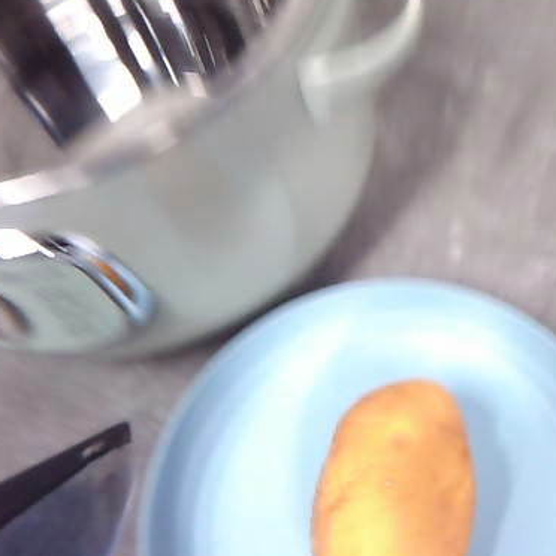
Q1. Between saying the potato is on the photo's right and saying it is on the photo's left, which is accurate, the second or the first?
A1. the first

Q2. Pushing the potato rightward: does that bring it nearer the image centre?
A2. no

